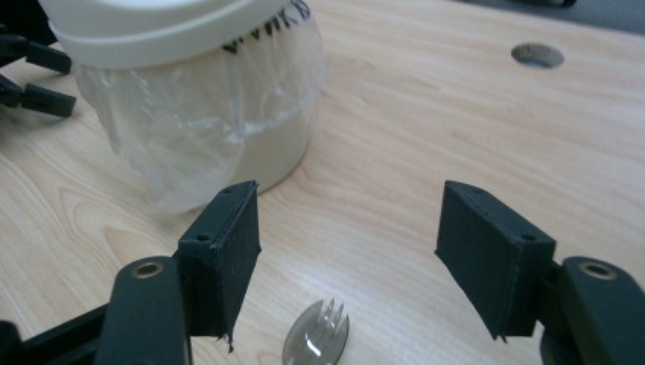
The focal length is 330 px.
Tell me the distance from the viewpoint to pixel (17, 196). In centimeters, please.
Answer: Depth: 28.0 cm.
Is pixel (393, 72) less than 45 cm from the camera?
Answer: yes
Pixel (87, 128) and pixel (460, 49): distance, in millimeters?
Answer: Somewhere around 399 mm.
